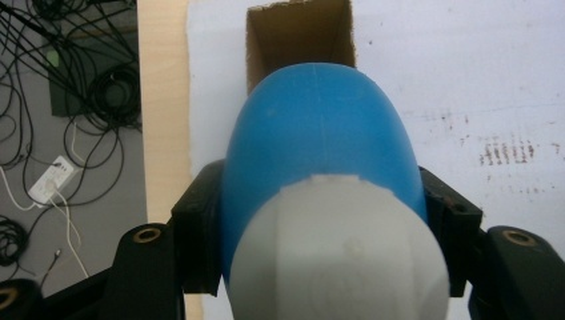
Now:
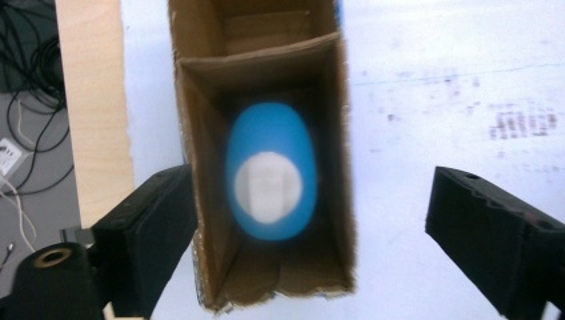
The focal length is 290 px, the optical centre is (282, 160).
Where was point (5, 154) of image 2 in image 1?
[60, 169]
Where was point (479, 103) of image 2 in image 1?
[469, 136]
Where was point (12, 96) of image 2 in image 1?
[70, 120]
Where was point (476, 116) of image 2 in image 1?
[467, 146]
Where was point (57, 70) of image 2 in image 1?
[109, 98]
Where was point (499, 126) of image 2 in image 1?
[486, 154]
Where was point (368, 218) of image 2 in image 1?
hidden
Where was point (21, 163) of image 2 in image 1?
[72, 177]
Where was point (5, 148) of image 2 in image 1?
[60, 164]
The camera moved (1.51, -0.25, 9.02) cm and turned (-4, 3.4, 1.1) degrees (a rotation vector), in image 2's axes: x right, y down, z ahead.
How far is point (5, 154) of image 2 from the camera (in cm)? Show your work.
Same point in image 1: (60, 169)
Lens distortion: small
With the camera's turn undone = (60, 169) rotated by (4, -3.4, -1.1) degrees = (31, 153)
Disparity in x = 31 - 5 = 26 px
Pixels from centre = 31 - 282 = -251 px
Depth = (focal length · move right - pixels from centre · move ahead) / disparity = (290 · 1.51 - (-251) · 9.02) / 26 = (437.9 - (-2264.02)) / 26 = 2701.92 / 26 = 103.9 cm
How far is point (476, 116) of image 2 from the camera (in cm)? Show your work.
Same point in image 1: (467, 146)
Lens distortion: small
With the camera's turn undone = (467, 146) rotated by (4, -3.4, -1.1) degrees = (444, 123)
Disparity in x = 444 - 476 = -32 px
Pixels from centre = 444 - 282 = 162 px
Depth = (focal length · move right - pixels from centre · move ahead) / disparity = (290 · 1.51 - 162 · 9.02) / (-32) = (437.9 - 1461.24) / (-32) = -1023.34 / (-32) = 32.0 cm
